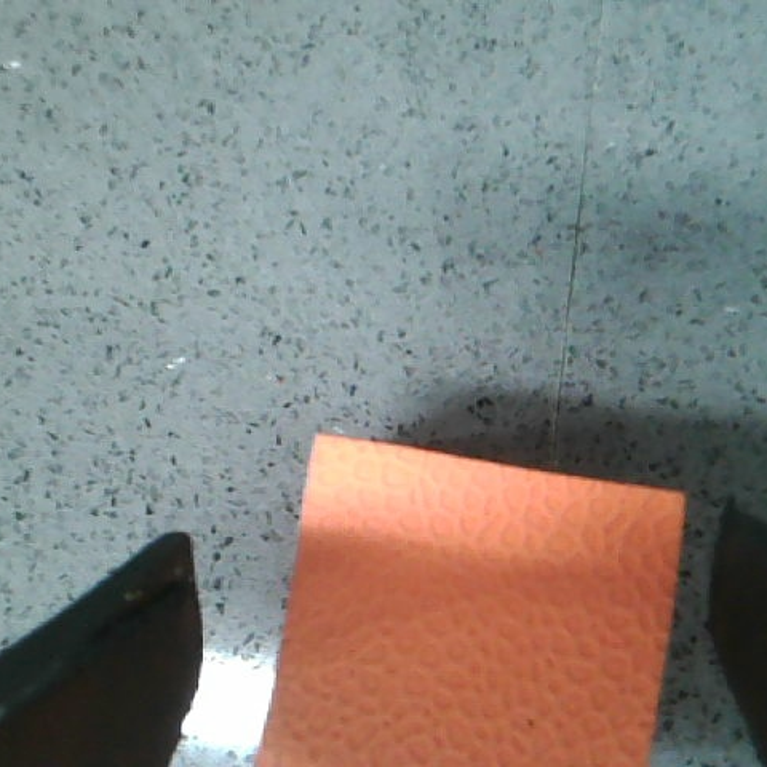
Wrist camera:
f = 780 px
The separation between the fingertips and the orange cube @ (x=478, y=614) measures 0.009 m.
